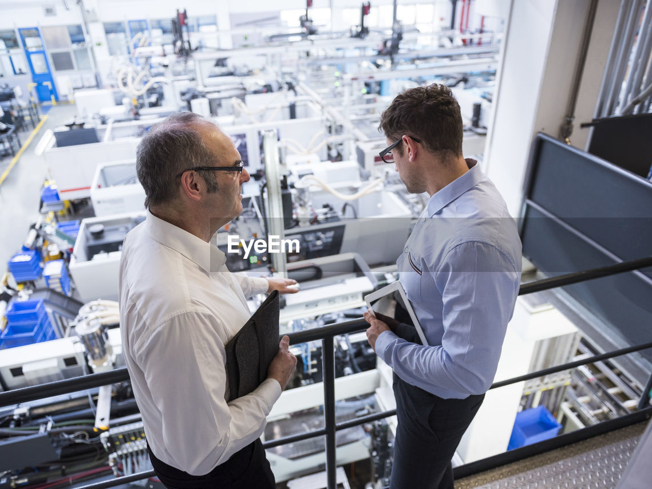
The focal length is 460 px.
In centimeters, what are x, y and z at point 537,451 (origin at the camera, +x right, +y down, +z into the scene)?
(89, 87, 193)

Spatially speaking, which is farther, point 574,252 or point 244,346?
point 574,252

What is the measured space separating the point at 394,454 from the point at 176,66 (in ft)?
43.4

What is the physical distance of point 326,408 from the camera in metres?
1.46

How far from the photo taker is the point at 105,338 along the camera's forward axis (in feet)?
9.92

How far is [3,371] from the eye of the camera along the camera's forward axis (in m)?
2.95

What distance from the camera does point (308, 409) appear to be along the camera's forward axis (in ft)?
12.6

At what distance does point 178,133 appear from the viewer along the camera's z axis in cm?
100

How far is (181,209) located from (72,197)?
798 centimetres

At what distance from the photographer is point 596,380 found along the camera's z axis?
4134 mm

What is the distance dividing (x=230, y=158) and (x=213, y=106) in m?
7.70

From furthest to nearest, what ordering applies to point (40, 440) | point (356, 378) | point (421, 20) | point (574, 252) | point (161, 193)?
1. point (421, 20)
2. point (356, 378)
3. point (574, 252)
4. point (40, 440)
5. point (161, 193)

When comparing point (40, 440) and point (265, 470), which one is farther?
point (40, 440)

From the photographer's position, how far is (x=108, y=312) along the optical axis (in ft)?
10.9

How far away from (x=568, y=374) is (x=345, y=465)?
1995mm

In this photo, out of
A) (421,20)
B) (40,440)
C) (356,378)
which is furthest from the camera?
(421,20)

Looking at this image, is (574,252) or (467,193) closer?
(467,193)

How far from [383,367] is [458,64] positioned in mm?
3998

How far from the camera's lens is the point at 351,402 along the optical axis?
3.89m

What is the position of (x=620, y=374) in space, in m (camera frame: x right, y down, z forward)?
(2.65, 1.17, 4.14)

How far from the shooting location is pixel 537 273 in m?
3.69

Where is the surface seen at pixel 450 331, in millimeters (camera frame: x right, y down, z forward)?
(294, 205, 1086)

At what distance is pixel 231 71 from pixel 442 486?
1172 cm
